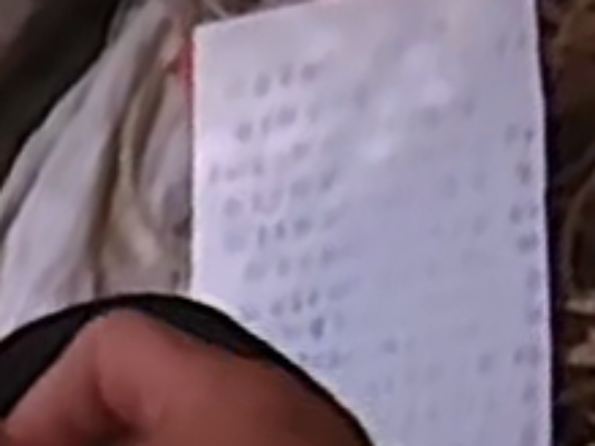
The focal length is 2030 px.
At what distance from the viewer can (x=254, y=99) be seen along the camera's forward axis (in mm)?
1033

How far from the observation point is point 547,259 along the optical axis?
36.99 inches

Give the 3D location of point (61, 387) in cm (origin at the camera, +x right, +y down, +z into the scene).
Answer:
(-5.1, 3.5, 43.5)

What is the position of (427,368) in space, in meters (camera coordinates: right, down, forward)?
(0.059, 0.066, 0.948)

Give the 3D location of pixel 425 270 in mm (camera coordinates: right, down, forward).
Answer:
(59, 22, 963)

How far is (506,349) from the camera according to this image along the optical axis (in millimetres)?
930

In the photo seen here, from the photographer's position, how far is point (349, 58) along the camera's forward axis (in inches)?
39.85

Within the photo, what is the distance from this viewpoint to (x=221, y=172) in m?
1.031

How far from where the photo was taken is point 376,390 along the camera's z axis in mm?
960

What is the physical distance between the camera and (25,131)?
1.123 meters

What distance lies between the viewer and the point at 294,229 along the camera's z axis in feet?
3.297

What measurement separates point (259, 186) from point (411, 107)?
8.7 centimetres

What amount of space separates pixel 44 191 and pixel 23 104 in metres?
0.109

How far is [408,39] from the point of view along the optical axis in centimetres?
99.5
